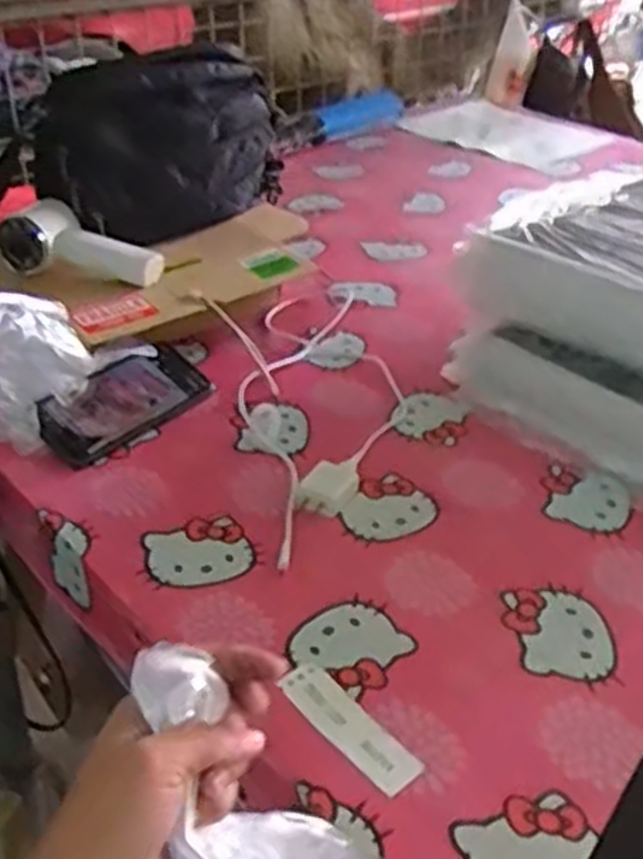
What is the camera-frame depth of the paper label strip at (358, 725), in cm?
59.4
